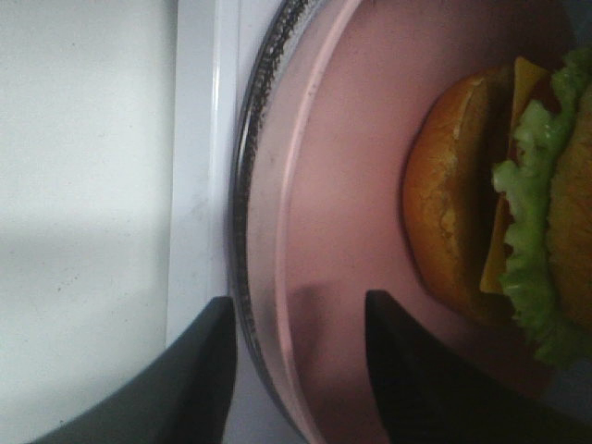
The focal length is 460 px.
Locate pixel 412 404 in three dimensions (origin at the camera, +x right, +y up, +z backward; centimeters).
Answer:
(2.1, -3.6, -8.5)

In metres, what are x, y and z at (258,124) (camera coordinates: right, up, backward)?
(-0.011, 0.022, -0.128)

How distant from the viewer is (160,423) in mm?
65

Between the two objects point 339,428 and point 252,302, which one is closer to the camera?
point 252,302

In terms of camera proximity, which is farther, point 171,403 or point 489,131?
point 489,131

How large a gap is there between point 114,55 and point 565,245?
0.148 meters

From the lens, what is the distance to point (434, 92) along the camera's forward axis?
0.580 ft

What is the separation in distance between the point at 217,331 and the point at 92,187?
0.083 metres

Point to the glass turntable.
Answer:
(241, 188)

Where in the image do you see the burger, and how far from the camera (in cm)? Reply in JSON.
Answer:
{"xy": [462, 213], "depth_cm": 16.0}

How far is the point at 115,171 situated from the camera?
156 mm

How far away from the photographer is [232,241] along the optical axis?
0.438ft

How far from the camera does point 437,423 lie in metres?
0.070

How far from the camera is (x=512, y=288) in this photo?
0.454 ft

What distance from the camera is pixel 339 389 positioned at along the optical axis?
15.1 centimetres

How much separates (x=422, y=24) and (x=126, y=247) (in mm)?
131

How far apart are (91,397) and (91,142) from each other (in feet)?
0.286

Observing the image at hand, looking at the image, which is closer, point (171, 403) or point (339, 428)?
point (171, 403)

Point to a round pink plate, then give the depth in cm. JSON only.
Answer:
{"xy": [351, 139], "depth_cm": 15.8}

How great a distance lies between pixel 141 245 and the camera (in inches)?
6.51
